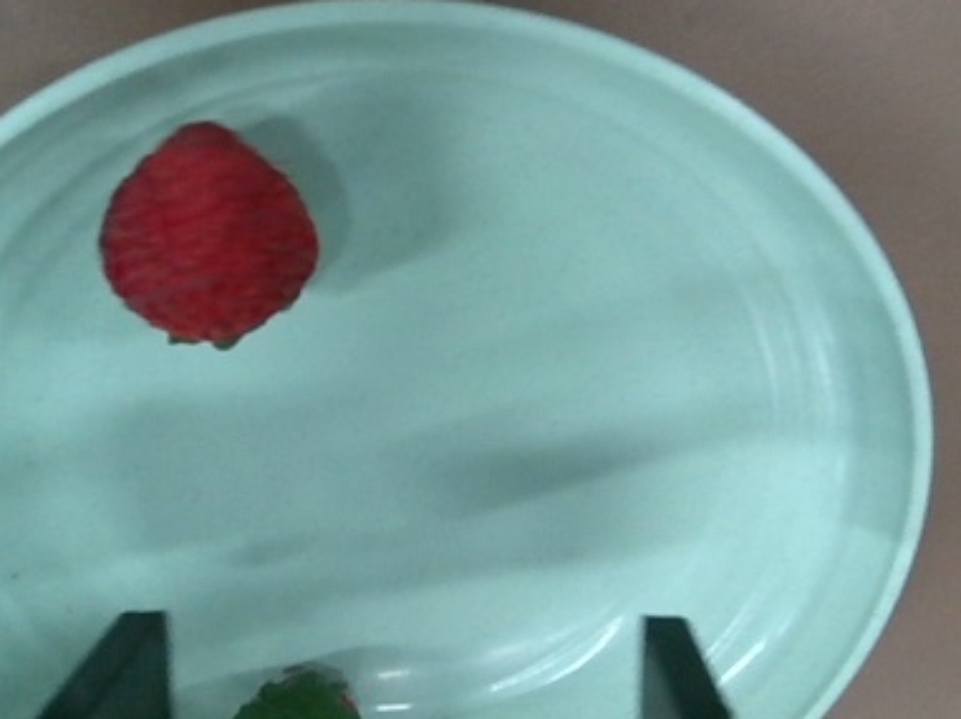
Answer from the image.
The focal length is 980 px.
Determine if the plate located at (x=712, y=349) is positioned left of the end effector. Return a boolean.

false

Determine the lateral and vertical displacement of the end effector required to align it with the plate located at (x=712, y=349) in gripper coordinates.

right by 0.057 metres / up by 0.047 metres

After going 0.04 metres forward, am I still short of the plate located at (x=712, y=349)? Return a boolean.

false

